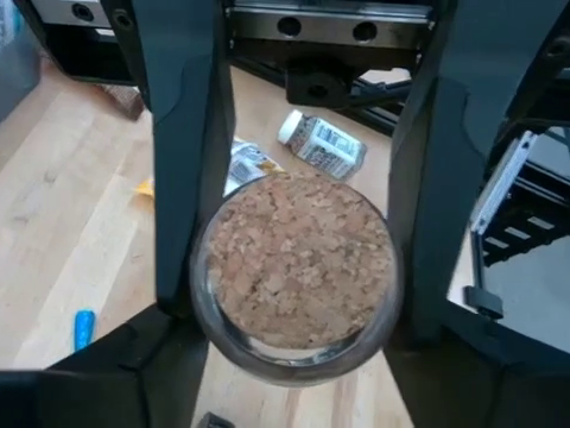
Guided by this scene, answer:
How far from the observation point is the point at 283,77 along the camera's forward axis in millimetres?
543

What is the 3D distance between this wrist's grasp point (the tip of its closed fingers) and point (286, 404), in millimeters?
290

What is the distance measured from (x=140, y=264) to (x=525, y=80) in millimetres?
337

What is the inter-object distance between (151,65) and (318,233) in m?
0.052

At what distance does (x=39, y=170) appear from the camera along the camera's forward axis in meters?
0.360

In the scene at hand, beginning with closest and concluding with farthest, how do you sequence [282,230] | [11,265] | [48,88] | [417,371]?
[282,230]
[417,371]
[11,265]
[48,88]

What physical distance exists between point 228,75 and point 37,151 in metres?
0.359

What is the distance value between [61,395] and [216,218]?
3.5cm

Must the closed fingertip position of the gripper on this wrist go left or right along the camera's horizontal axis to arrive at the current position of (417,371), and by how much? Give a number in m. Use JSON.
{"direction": "right", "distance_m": 0.027}

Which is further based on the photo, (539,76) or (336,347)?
(539,76)

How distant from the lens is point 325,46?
0.110m

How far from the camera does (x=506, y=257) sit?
30.02 inches

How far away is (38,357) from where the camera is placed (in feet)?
0.954

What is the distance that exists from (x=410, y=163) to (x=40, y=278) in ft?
1.117

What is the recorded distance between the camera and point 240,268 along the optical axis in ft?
0.201

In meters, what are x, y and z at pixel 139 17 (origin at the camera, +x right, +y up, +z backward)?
(-0.032, 0.043, -0.082)

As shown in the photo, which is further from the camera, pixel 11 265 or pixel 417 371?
pixel 11 265

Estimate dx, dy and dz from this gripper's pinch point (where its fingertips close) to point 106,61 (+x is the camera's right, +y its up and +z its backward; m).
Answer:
(-0.065, 0.075, -0.023)

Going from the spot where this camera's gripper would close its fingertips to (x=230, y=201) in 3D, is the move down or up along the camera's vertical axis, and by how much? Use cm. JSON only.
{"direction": "up", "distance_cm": 2.2}

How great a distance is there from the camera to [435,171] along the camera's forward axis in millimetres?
74

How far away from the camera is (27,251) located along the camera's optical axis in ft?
1.058

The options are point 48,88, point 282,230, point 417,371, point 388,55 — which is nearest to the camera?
point 282,230

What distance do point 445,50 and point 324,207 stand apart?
4.2cm

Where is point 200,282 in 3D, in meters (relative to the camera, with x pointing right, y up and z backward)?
(-0.015, -0.012, -0.066)

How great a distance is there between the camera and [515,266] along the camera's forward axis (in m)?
1.885

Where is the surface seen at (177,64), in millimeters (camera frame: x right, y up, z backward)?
(-23, 32, -80)
